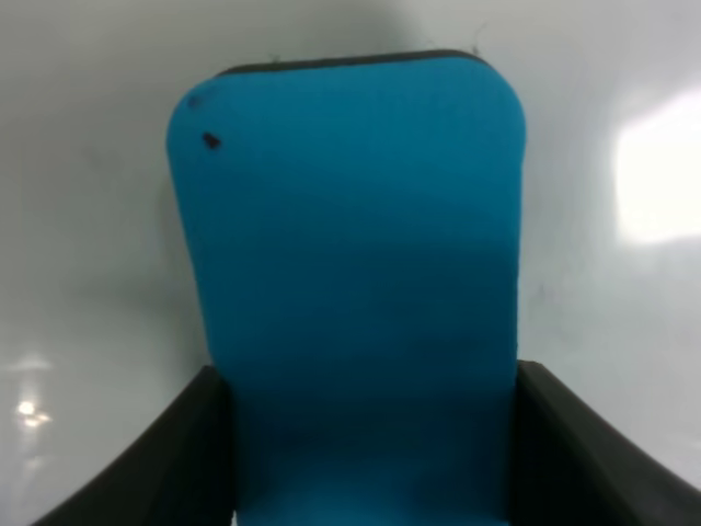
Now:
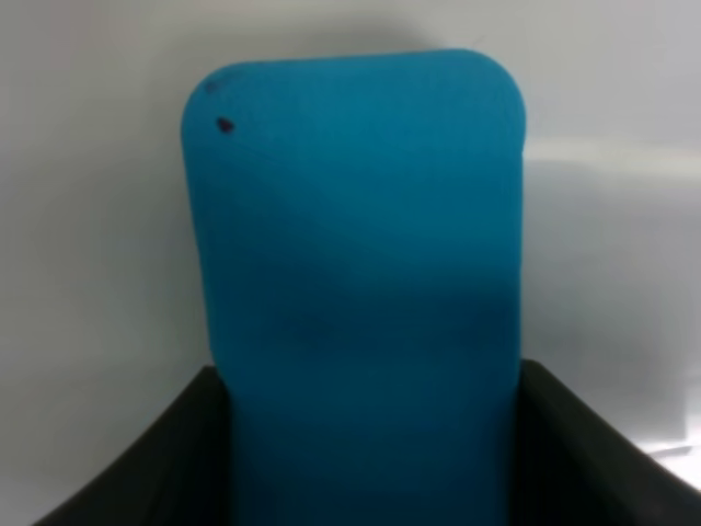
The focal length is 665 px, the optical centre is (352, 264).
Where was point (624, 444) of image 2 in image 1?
on the gripper
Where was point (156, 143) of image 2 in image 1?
out of view
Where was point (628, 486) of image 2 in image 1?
on the gripper
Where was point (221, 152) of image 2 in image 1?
moved
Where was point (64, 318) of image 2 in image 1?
out of view
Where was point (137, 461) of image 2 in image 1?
on the gripper
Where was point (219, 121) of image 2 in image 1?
moved
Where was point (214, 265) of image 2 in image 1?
moved
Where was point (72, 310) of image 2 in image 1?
out of view
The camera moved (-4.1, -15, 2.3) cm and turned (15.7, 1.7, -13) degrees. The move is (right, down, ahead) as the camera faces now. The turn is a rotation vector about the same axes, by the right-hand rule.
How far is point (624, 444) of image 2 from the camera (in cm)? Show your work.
Match in image 1: it moves with the camera, so can't triangulate
Estimated depth ≈ 9.9 cm
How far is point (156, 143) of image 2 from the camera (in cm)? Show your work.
Match in image 1: out of view, so can't triangulate
Estimated depth ≈ 12.3 cm
